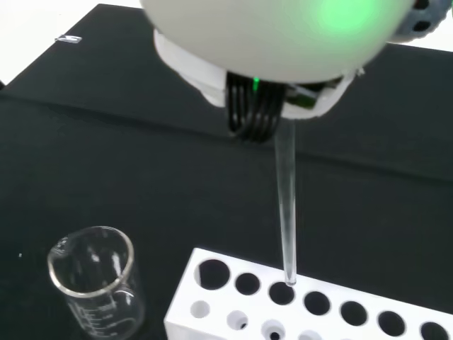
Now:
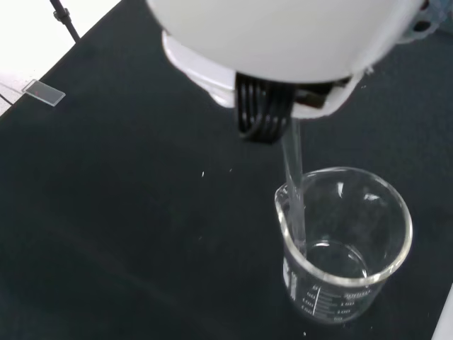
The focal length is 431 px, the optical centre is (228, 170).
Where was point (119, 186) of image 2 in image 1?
out of view
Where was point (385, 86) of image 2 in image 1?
[159, 174]
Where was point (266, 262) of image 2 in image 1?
[67, 310]
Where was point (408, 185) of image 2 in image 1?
[171, 238]
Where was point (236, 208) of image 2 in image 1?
[45, 276]
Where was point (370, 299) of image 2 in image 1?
[127, 312]
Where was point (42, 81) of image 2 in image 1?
out of view
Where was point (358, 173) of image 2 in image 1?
[104, 229]
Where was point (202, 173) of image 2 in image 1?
[19, 254]
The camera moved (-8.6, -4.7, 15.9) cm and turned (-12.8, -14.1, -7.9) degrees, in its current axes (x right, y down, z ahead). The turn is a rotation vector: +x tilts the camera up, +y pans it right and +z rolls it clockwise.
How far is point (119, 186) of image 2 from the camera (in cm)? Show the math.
Match in image 1: out of view, so can't triangulate
Estimated depth: about 37.4 cm
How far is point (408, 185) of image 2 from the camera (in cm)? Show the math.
Match in image 1: (171, 238)
Lens distortion: small
With the camera's turn undone = (171, 238) rotated by (12.8, 14.1, 7.9) degrees = (276, 140)
Shift in x = 276 - 408 = -132 px
Pixels from centre = 276 - 228 = 48 px
Depth = (focal length * move right - pixels from centre * move ahead) / shift = (431 * (-8.6) - 48 * 15.9) / (-132) = (-3706.6 - 763.2) / (-132) = -4469.8 / (-132) = 33.9 cm
